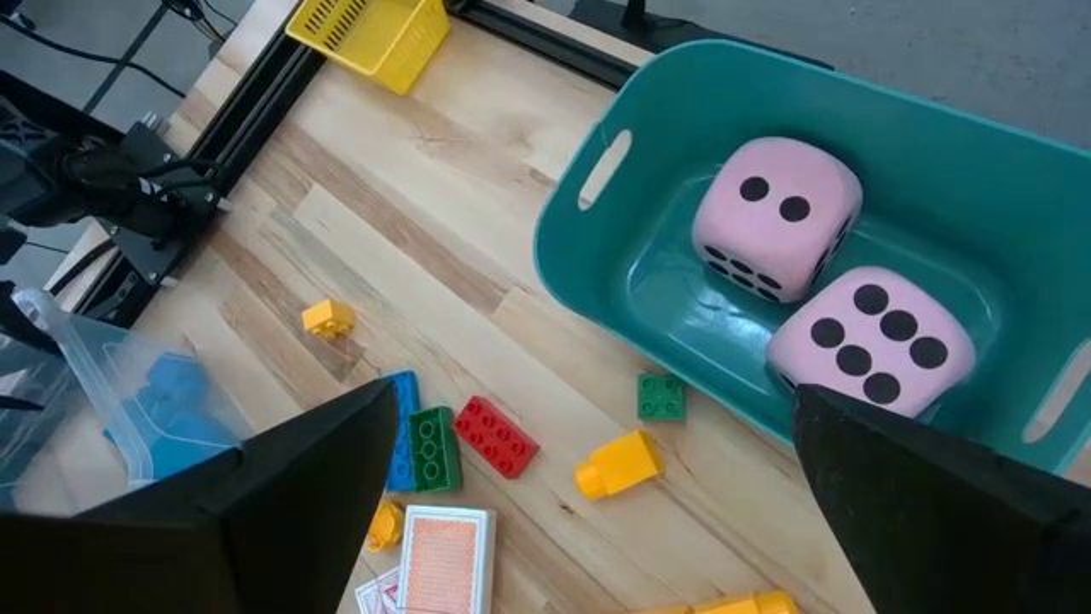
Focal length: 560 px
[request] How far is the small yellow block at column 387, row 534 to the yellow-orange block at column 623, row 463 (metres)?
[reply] Taking depth into account, the small yellow block at column 387, row 534 and the yellow-orange block at column 623, row 463 are 0.203 m apart.
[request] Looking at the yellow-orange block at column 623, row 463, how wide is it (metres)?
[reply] Width-wise, the yellow-orange block at column 623, row 463 comes in at 0.030 m.
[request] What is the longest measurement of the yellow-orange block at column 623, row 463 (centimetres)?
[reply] End to end, the yellow-orange block at column 623, row 463 spans about 5.8 cm.
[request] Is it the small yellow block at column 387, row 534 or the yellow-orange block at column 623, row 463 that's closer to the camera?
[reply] Of the small yellow block at column 387, row 534 and the yellow-orange block at column 623, row 463, the camera is closer to the yellow-orange block.
